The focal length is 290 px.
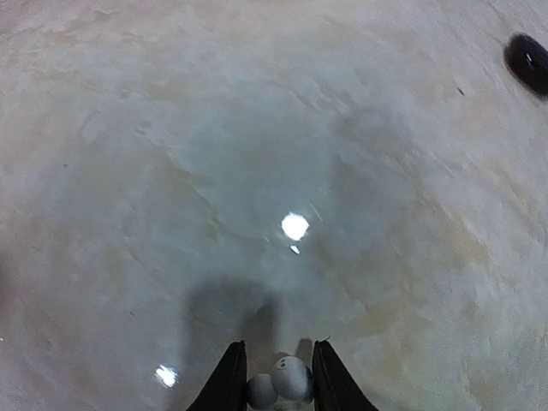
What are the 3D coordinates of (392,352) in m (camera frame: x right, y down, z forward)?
(0.051, 0.065, 0.110)

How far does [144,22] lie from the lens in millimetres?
150

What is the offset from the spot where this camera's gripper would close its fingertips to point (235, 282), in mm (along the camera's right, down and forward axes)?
(-17, -21, 23)

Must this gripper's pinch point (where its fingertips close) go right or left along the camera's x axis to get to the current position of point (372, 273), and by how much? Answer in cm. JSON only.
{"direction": "right", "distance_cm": 4.1}

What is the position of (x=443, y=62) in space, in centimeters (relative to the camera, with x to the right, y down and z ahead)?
(10.7, -9.1, 15.1)

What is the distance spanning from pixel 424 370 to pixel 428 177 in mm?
93

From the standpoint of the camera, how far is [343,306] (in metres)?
0.115

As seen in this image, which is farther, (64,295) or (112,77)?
(112,77)

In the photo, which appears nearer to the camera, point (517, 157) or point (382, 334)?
point (382, 334)

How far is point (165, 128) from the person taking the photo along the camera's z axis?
131 millimetres

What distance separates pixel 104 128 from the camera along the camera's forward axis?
0.429 feet

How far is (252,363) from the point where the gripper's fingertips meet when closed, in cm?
2.2

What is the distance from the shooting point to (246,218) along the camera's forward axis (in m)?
0.122

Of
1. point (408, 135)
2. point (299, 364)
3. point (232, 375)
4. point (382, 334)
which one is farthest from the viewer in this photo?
point (408, 135)

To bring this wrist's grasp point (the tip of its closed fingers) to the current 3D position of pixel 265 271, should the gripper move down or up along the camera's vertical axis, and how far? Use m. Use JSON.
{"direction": "up", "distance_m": 0.026}

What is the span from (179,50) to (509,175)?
0.205 meters

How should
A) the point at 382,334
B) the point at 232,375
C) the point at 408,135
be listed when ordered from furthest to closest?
the point at 408,135 > the point at 382,334 > the point at 232,375

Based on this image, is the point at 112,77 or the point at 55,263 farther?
the point at 112,77

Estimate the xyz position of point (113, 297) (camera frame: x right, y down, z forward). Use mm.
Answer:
(-72, 41, 111)

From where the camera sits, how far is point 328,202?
0.125 metres

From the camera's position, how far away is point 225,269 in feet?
0.384

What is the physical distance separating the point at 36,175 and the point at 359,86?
0.182 metres

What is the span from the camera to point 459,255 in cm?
12.1

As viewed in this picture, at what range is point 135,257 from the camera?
116mm

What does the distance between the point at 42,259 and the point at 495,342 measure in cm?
23.7

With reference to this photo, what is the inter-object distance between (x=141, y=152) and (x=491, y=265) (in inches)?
7.24

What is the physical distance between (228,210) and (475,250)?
4.82 inches
